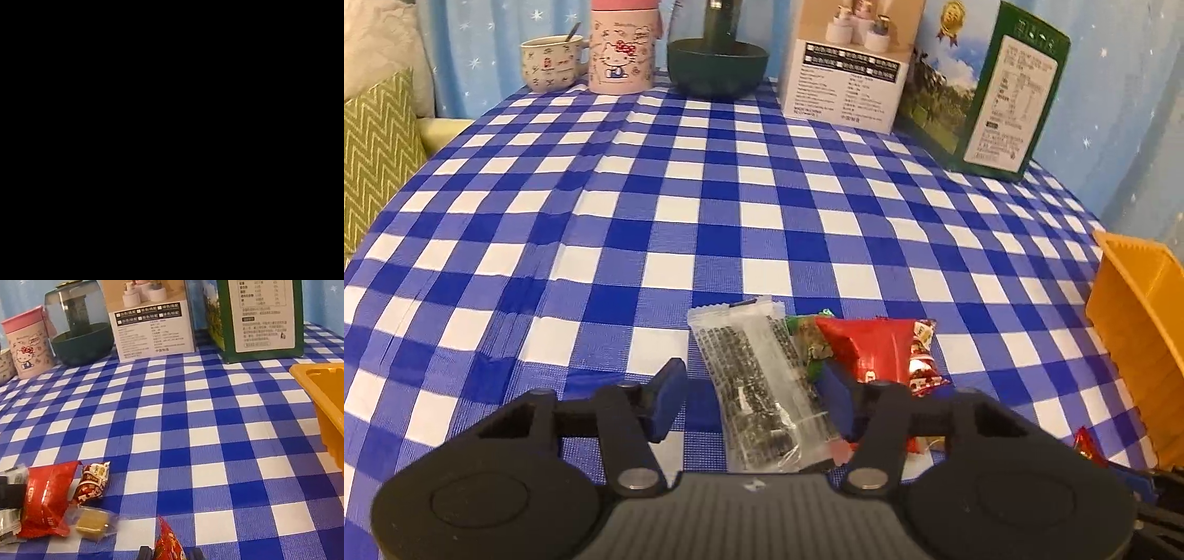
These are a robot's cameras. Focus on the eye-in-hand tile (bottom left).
Query: Are the camera and the seed packet seen at <0, 526> separated by more than 0.1 meters? True or false?
Result: True.
Query: depth of the yellow wrapped sweet seen at <92, 523>
Report lengths in meters.
Result: It's 0.201 meters away.
Query: What's the z-distance of the spot at pixel <230, 496> from the camera? Report lengths in meters.
Result: I'd say 0.215 meters.
Query: How far back from the lens is the spot at pixel <15, 304>? Report lengths in meters.
Result: Maybe 0.853 meters.
Query: Judge whether the spot at pixel <326, 460> lies more than 0.4 meters away from the camera. True or false?
Result: False.
Query: Estimate depth: the spot at pixel <46, 422>. Report lengths in meters.
Result: 0.368 meters or so.
